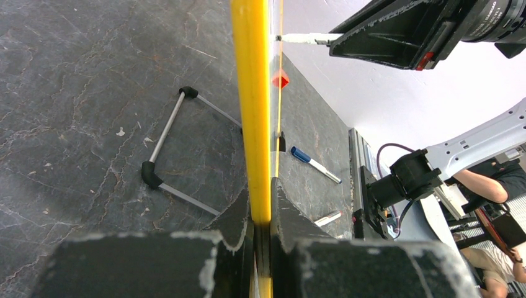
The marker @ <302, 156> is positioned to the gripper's right.
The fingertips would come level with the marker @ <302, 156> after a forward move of 20.8 cm.
